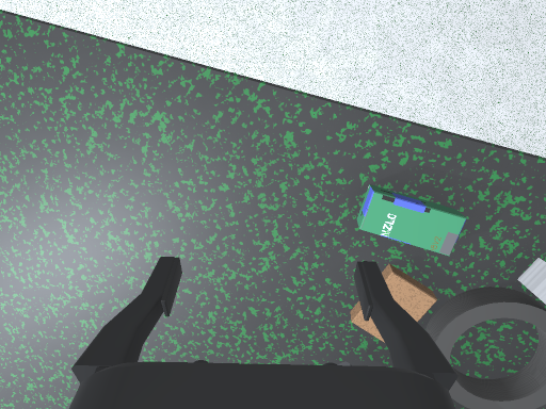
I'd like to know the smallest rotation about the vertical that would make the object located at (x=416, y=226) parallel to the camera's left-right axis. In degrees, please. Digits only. 15
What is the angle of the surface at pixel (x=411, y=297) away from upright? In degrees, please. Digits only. 90
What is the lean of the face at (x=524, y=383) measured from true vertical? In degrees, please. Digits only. 0
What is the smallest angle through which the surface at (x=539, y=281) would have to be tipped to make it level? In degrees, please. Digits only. 90
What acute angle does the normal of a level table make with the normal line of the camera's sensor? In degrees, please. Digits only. 17
